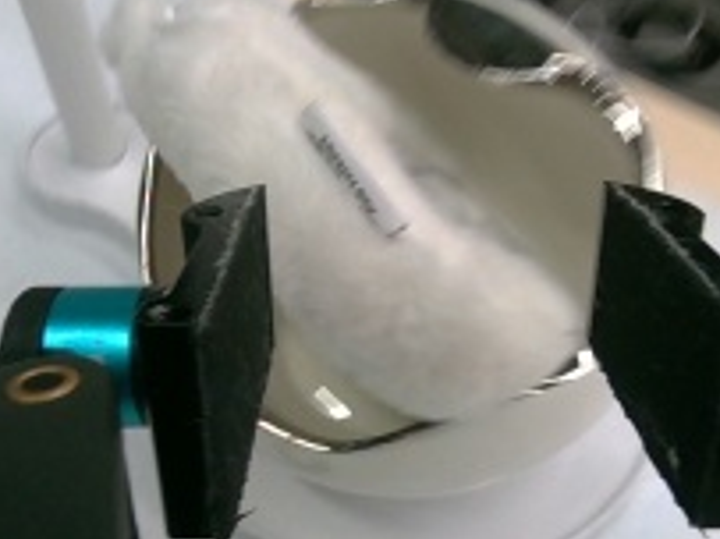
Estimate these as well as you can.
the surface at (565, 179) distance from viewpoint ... 7.2 inches.
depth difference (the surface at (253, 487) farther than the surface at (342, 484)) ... 1.6 inches.
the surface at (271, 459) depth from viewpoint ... 8.8 inches.
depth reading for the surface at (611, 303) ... 4.2 inches.
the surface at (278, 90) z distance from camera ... 6.1 inches.
